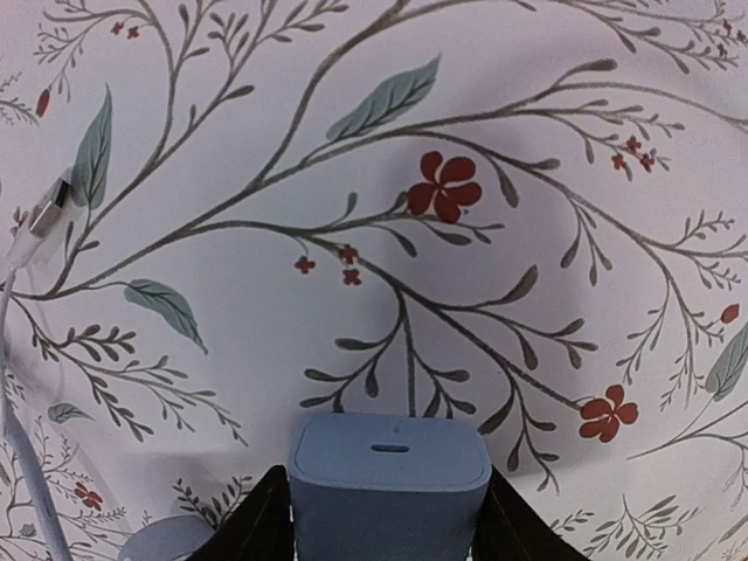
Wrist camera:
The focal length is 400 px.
After a horizontal flip of the image, would the white connector @ (47, 215) sit on the left side of the blue-grey plug @ (388, 449)?
A: yes
B: no
B: no
For an arm entering from the right edge of the camera's view, which of the blue-grey plug @ (388, 449) or the white connector @ (47, 215) is first in line?
A: the white connector
B: the blue-grey plug
B: the blue-grey plug
